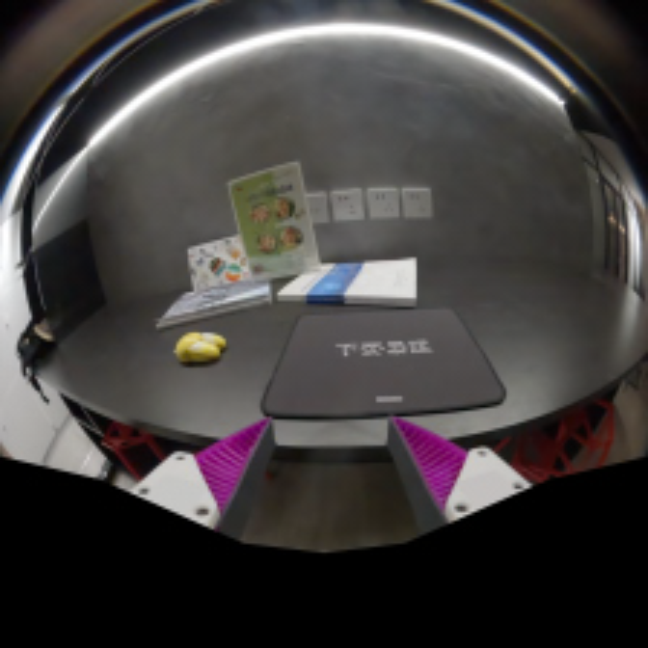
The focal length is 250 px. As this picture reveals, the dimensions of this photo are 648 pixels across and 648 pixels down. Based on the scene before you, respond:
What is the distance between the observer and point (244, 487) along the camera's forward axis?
89 millimetres

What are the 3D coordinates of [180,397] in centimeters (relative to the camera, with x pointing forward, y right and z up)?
(30.5, -20.3, -10.5)

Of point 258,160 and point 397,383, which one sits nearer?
point 397,383

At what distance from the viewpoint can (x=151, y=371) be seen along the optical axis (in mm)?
368

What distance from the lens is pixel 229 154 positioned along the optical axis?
0.619m

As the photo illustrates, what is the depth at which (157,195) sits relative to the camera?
681mm

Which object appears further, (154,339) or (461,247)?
(461,247)

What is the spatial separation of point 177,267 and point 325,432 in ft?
2.765

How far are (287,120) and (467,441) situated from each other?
33.18 inches

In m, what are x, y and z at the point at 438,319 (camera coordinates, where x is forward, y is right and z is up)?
(0.410, 0.198, 0.006)

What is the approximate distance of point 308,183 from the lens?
2.145 ft

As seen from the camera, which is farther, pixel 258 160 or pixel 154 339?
pixel 258 160

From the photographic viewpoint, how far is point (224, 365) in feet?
1.208

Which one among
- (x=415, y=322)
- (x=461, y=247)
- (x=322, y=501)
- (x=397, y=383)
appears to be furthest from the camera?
(x=322, y=501)

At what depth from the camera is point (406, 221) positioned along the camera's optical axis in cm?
67.6

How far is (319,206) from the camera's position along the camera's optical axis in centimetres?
68.0

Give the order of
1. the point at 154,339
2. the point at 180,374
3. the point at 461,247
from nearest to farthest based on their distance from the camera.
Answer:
the point at 180,374 → the point at 154,339 → the point at 461,247

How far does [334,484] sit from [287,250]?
116.4cm

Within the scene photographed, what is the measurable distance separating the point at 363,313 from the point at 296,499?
1134mm

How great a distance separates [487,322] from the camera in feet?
1.264

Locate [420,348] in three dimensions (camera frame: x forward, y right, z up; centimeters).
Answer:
(34.4, 13.8, -3.6)

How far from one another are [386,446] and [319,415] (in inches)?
3.14

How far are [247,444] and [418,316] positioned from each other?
377 mm
